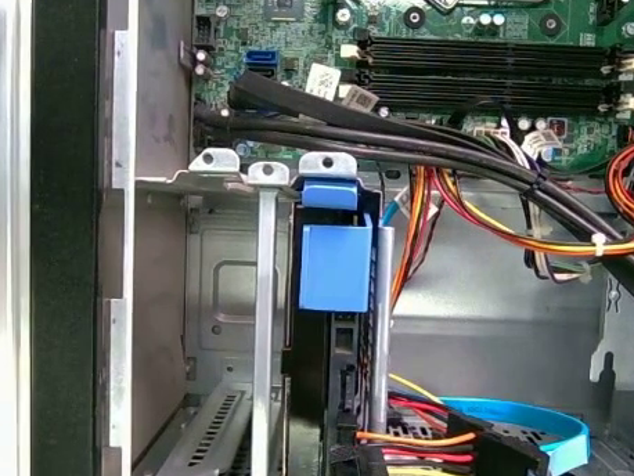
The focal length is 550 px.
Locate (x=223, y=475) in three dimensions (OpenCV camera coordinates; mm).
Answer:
(-37, 94, 215)

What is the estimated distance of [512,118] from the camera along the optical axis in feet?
0.968

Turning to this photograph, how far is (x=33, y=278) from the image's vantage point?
0.154 m

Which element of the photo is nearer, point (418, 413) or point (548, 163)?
point (418, 413)

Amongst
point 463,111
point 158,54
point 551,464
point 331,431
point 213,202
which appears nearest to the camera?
point 551,464

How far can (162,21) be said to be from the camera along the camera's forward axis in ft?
0.863

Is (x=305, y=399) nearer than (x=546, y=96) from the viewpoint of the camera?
Yes

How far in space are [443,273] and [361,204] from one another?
16.4cm

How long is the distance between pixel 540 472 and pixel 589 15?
0.259 m

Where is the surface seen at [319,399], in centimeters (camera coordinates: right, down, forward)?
(0.1, 5.2, 17.5)

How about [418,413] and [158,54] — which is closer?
[418,413]

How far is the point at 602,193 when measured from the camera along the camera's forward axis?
0.310 meters

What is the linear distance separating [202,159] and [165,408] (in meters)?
0.153

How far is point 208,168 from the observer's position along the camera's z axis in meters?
0.167

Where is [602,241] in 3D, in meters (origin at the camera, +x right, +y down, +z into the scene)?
(0.117, 0.001, 0.222)

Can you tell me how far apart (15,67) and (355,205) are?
0.267m

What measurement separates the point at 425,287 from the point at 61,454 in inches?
8.82

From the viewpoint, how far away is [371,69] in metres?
0.304

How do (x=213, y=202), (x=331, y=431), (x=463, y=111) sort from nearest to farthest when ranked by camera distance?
(x=331, y=431), (x=463, y=111), (x=213, y=202)

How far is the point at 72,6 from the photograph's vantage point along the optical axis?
152mm

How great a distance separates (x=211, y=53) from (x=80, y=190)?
0.585 feet

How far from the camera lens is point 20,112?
0.329m

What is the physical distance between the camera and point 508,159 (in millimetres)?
253
